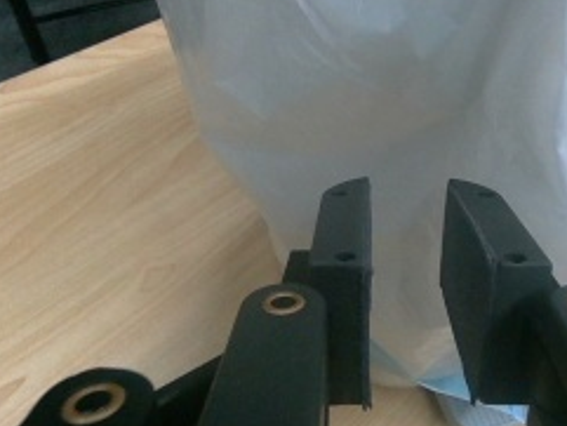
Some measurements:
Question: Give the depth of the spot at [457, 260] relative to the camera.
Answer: 88 mm

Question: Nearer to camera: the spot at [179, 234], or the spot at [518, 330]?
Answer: the spot at [518, 330]

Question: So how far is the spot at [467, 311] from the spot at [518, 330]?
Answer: 11 mm

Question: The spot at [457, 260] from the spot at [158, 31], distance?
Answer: 379 mm

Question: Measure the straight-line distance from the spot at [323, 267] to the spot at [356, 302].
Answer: 7 mm

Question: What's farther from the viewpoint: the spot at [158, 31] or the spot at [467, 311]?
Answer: the spot at [158, 31]

